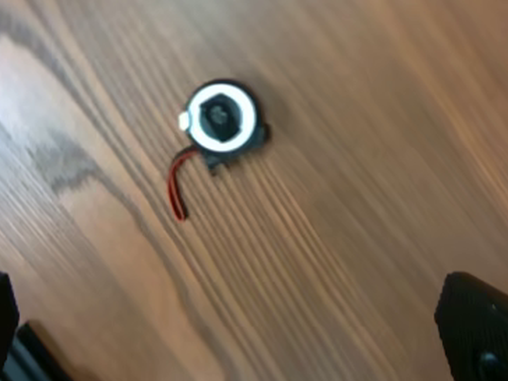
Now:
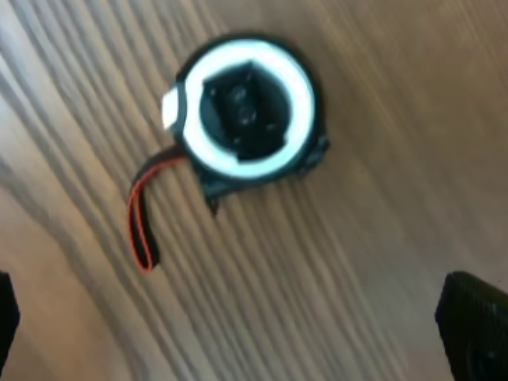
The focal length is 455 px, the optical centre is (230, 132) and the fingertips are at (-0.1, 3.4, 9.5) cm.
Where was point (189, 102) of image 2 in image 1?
[192, 116]
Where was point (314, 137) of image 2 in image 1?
[257, 126]
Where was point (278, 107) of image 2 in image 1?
[236, 113]
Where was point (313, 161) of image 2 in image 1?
[259, 139]
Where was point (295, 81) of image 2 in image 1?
[243, 100]
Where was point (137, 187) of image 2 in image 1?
[171, 171]
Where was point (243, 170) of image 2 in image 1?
[224, 147]
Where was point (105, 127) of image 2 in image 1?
[151, 140]
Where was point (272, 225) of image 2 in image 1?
[250, 187]
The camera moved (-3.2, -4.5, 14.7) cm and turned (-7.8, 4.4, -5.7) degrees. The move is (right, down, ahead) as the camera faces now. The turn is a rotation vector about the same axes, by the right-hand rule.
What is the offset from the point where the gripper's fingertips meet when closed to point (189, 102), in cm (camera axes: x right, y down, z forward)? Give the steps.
In image 1: (192, 116)
Lens distortion: small
With the camera's turn undone = (192, 116) rotated by (7.8, -4.4, 5.7) degrees = (161, 47)
Disparity in y = 47 - 102 = -55 px
Pixels from centre = 47 - 132 = -85 px
Depth = (focal length * move down - pixels from centre * move ahead) / disparity = (455 * (-4.5) - (-85) * 14.7) / (-55) = (-2047.5 - (-1249.5)) / (-55) = -798 / (-55) = 14.5 cm
Right of the camera = (x - centre x) * depth / focal length = (189 - 230) * 14.5 / 455 = -1.3 cm
Down from the camera = (y - centre y) * depth / focal length = (102 - 132) * 14.5 / 455 = -1.0 cm
From the fingertips = (right, down, depth) - fingertips = (-1.3, -1.0, 14.5) - (-0.1, 3.4, 9.5) = (-1.2, -4.4, 5.0) cm
If I closed now, would that point be between the fingertips? no
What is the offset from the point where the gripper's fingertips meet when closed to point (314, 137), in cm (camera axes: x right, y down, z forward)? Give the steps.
In image 1: (257, 126)
Lens distortion: small
With the camera's turn undone = (257, 126) rotated by (7.8, -4.4, 5.7) degrees = (226, 65)
Disparity in x = 226 - 314 = -88 px
Pixels from centre = 226 - 230 = -4 px
Depth = (focal length * move right - pixels from centre * move ahead) / disparity = (455 * (-3.2) - (-4) * 14.7) / (-88) = (-1456 - (-58.8)) / (-88) = -1397.2 / (-88) = 15.9 cm
Right of the camera = (x - centre x) * depth / focal length = (314 - 230) * 15.9 / 455 = 2.9 cm
Down from the camera = (y - centre y) * depth / focal length = (137 - 132) * 15.9 / 455 = 0.2 cm
From the fingertips = (right, down, depth) - fingertips = (2.9, 0.2, 15.9) - (-0.1, 3.4, 9.5) = (3.0, -3.2, 6.4) cm
If I closed now, would that point be between the fingertips? no
